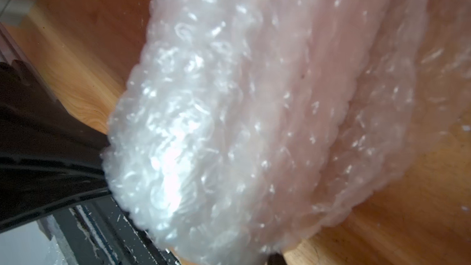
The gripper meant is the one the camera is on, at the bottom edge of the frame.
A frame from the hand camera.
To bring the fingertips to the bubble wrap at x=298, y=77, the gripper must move 1.1 centimetres to the right, 7.6 centimetres up and 0.7 centimetres back.
